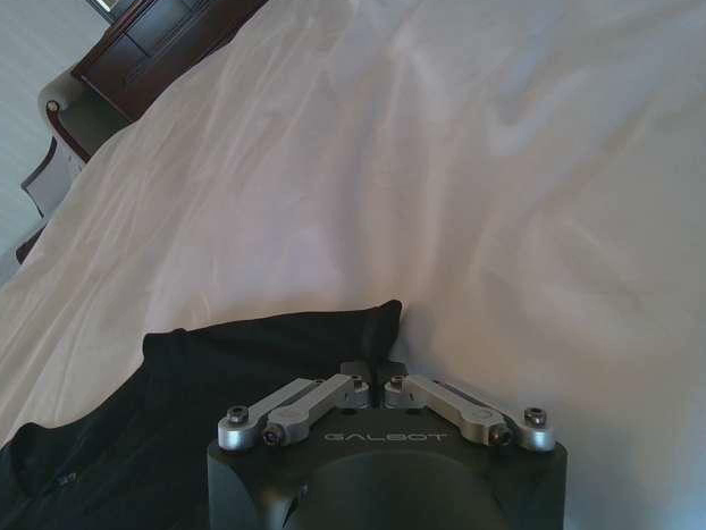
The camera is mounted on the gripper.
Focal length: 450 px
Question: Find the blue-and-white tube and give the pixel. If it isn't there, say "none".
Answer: none

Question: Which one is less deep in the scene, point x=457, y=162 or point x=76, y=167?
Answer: point x=457, y=162

